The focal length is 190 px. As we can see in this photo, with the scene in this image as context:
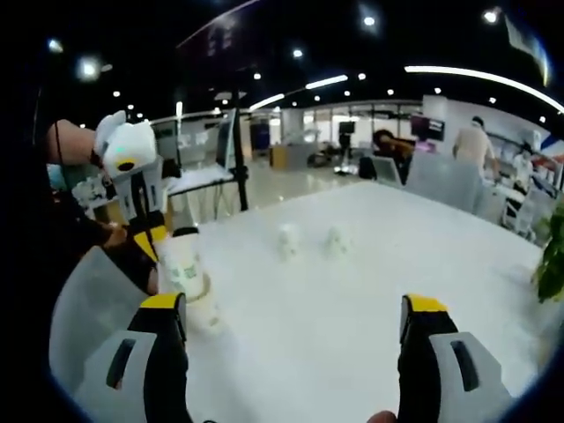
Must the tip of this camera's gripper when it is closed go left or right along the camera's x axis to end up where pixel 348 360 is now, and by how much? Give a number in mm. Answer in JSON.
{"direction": "right", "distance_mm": 69}

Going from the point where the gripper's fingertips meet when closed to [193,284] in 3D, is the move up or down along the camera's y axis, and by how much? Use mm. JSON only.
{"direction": "down", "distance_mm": 36}

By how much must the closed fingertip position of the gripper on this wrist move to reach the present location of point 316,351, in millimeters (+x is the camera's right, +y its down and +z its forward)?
(25, 145, 91)

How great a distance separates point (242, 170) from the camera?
2.574 feet

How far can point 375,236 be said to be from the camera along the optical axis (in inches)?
20.23

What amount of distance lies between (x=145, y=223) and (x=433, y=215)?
92.0 cm

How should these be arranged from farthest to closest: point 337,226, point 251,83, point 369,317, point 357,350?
point 251,83, point 337,226, point 369,317, point 357,350

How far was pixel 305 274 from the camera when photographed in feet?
1.264

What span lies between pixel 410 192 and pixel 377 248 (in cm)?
70.0

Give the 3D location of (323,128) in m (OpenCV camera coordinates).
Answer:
(1.018, -2.744, 5.461)

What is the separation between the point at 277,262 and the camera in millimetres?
427

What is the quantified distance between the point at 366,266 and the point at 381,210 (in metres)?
0.383

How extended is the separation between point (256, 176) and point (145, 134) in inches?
198.40

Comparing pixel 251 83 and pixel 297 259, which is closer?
pixel 297 259

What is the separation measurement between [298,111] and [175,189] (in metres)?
5.771

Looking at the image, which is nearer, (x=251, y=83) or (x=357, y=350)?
(x=357, y=350)

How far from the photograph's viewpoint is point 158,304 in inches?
2.81

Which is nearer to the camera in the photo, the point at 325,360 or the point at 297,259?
the point at 325,360

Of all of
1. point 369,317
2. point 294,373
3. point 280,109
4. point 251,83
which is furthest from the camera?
point 280,109

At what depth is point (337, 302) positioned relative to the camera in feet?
1.007

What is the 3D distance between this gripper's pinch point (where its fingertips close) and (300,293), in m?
0.229

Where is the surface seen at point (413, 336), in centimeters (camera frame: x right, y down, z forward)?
(6.1, 6.1, 6.3)

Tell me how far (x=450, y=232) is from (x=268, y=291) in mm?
653

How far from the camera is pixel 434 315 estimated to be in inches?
2.64

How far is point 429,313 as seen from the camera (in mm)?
72

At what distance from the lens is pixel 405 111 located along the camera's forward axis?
4.191 m

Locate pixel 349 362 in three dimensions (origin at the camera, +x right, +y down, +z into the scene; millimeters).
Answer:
(82, 211, 194)
